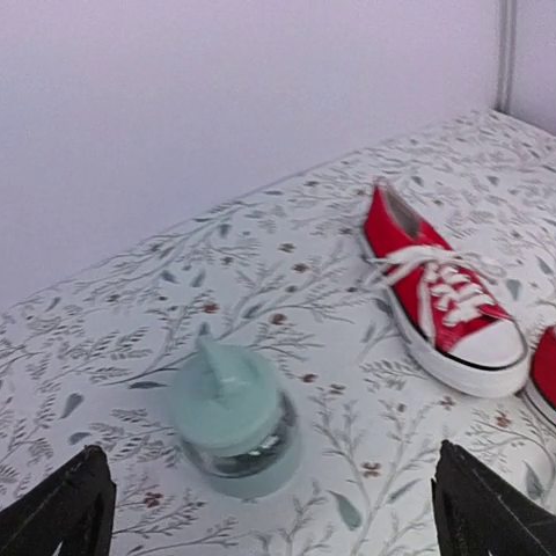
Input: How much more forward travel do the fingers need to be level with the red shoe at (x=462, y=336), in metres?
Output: 0.172 m.
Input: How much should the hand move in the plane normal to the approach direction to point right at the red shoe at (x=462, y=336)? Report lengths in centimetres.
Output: 14.8 cm to the right and 7.9 cm down.
